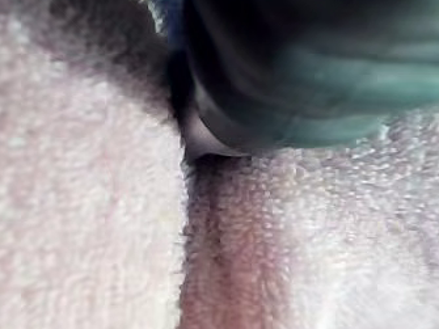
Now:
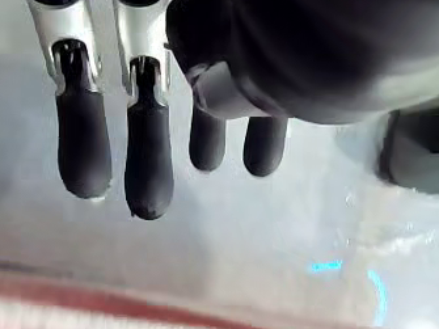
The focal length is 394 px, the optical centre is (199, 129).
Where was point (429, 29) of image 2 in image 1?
moved
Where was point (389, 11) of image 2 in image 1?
on the gripper
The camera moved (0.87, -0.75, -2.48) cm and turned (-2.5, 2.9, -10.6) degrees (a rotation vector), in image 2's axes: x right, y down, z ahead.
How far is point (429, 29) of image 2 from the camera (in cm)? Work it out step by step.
Match in image 1: it moved, so can't triangulate
Depth ≈ 4.8 cm
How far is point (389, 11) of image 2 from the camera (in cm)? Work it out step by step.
Match in image 1: it moves with the camera, so can't triangulate
Depth ≈ 4.8 cm
